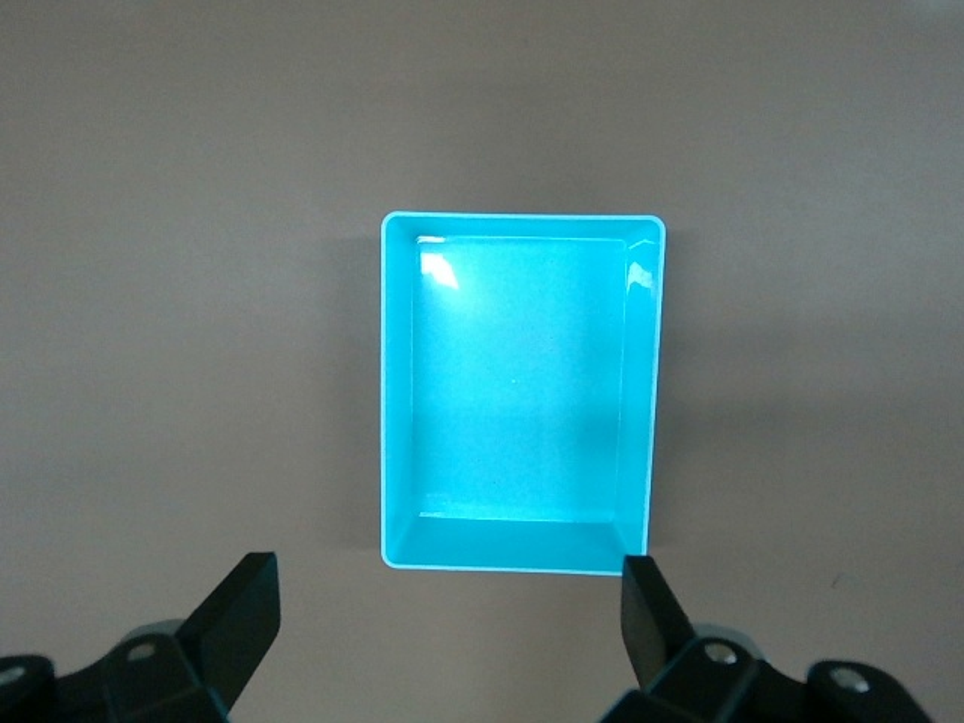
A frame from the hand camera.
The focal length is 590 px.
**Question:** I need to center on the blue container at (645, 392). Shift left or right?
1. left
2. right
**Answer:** 2.

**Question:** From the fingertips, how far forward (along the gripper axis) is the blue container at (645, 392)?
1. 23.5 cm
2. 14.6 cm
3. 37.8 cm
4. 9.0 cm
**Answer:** 3.

